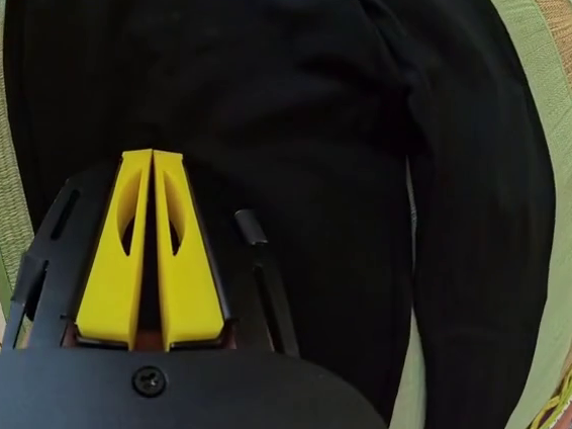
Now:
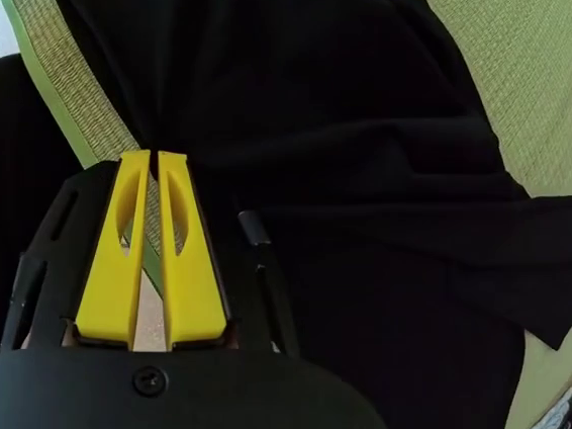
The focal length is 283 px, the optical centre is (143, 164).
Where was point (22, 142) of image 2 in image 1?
out of view
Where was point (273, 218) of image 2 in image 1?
hidden
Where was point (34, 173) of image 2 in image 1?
out of view
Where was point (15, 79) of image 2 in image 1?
out of view
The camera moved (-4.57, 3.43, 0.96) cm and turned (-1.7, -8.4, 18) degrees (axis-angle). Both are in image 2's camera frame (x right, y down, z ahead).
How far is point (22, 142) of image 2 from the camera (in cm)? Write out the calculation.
In image 1: out of view, so can't triangulate
Depth ≈ 19.3 cm
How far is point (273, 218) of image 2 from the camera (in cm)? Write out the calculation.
In image 1: hidden, so can't triangulate
Depth ≈ 14.0 cm
